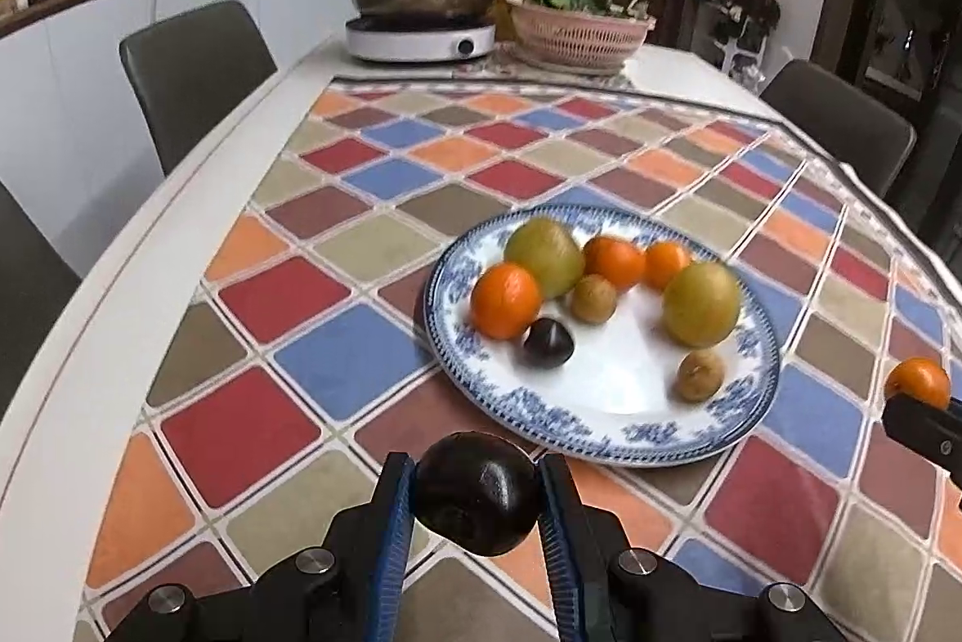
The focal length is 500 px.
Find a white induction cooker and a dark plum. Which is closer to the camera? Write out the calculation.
White induction cooker: at (420, 35), depth ≈ 63.7 cm
Dark plum: at (477, 505), depth ≈ 10.2 cm
Compare the depths: 10.2 < 63.7
Closer: dark plum
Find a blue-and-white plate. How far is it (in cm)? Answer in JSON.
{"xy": [645, 444], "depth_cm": 22.3}
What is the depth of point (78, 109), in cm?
71.1
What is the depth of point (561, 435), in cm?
22.5
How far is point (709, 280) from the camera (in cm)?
26.2
